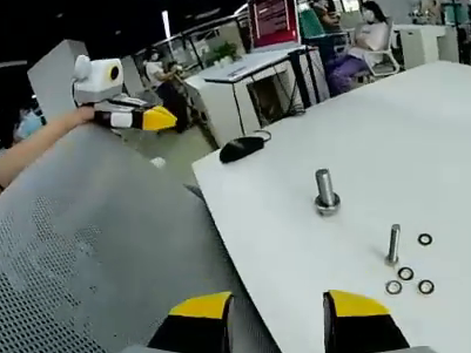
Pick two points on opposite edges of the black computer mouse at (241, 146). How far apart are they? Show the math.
Physical size ≈ 11.3 cm
Edges: (220, 157), (262, 137)
Apparent size = √((262 − 220)² + (157 − 137)²) = 47 px
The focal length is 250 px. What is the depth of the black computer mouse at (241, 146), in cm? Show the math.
Distance from the camera = focal length × physical size / apparent size = 250 × 11.3 / 47 = 60.1 cm
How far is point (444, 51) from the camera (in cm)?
269.6
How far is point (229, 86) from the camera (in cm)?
213.7
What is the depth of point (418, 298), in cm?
20.2
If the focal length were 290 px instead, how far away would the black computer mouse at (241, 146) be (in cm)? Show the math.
Distance from the camera = focal length × physical size / apparent size = 290 × 11.3 / 47 = 69.7 cm
